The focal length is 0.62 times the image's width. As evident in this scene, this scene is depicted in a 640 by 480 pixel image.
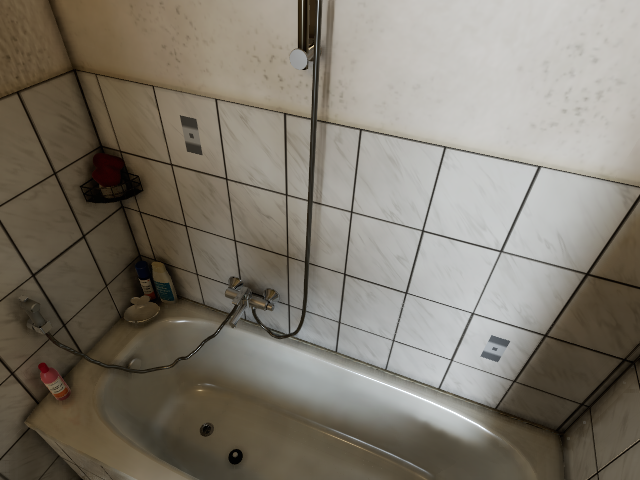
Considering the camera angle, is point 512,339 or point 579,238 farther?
point 512,339

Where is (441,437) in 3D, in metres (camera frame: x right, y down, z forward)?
(0.454, 0.739, 1.520)

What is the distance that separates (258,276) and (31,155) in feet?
2.522

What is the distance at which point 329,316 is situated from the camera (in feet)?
4.800

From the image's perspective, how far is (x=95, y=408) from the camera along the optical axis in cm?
139.0

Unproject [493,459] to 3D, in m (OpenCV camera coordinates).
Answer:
(0.603, 0.763, 1.411)

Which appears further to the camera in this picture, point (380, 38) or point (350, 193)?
point (350, 193)

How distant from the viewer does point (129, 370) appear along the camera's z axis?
1534 mm

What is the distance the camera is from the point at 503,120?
33.20 inches

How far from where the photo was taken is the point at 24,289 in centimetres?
123.0

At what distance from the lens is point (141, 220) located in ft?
5.016

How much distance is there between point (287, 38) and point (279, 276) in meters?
0.782

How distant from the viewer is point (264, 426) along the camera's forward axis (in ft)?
5.775

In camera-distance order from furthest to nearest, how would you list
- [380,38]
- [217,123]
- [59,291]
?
[59,291], [217,123], [380,38]

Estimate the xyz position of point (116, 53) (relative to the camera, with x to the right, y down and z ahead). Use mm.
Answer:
(-553, -507, 1104)

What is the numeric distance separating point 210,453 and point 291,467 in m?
0.339

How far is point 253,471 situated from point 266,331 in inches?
21.92

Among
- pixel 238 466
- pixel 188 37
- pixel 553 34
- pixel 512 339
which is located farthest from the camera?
pixel 238 466

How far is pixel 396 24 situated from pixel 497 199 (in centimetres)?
44.8

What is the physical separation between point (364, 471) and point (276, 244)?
102.2 cm

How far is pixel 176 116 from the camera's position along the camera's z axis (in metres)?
1.155

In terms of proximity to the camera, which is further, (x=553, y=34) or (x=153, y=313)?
(x=153, y=313)

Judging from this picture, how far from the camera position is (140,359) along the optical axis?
5.365ft
